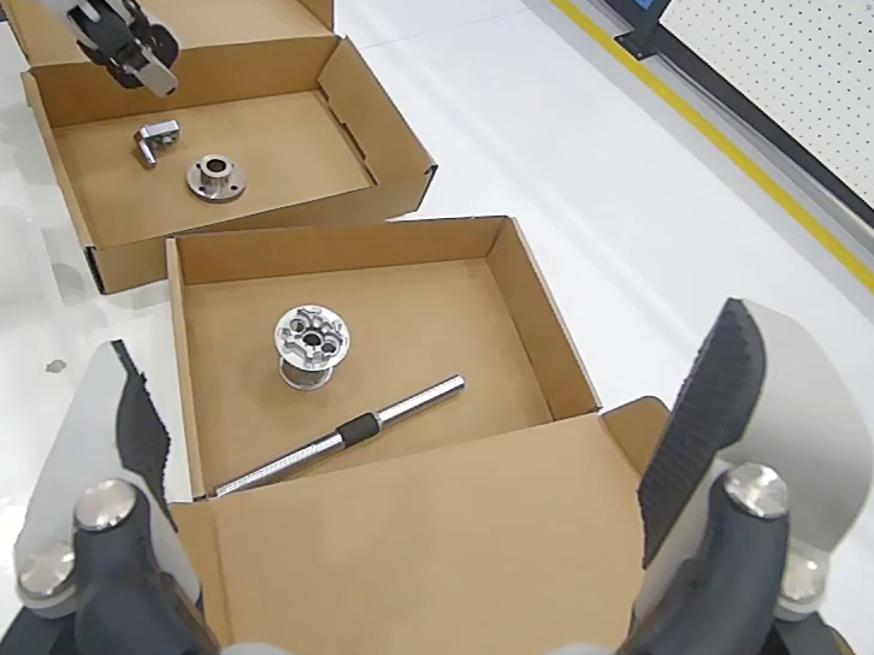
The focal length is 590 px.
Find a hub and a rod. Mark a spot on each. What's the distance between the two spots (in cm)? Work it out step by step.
Hub: at (306, 346), depth ≈ 45.3 cm
Rod: at (346, 430), depth ≈ 45.3 cm
Offset in the image plane ≈ 7.2 cm
Depth offset = 45.3 − 45.3 = 0.0 cm
Distance = √(offset in the image plane² + depth offset²) = √(7.2² + 0.0²) = 7.2 cm
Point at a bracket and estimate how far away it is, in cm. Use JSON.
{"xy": [151, 140], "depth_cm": 54.8}
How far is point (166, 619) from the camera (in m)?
0.07
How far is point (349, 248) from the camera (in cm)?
53.8
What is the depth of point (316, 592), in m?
0.34
